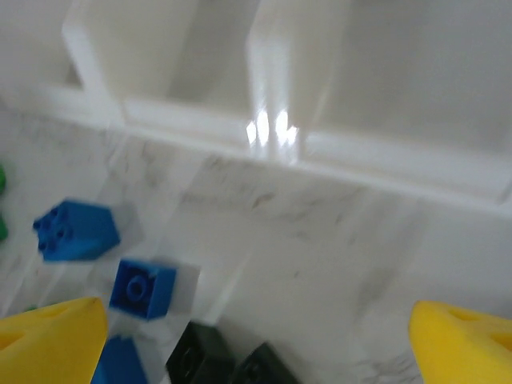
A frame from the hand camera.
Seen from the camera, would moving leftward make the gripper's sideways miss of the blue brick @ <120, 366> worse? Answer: no
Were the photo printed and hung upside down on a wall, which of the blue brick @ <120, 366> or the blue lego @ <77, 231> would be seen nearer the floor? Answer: the blue lego
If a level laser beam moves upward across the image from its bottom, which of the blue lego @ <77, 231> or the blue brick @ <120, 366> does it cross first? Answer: the blue brick
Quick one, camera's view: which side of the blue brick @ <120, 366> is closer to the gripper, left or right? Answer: right
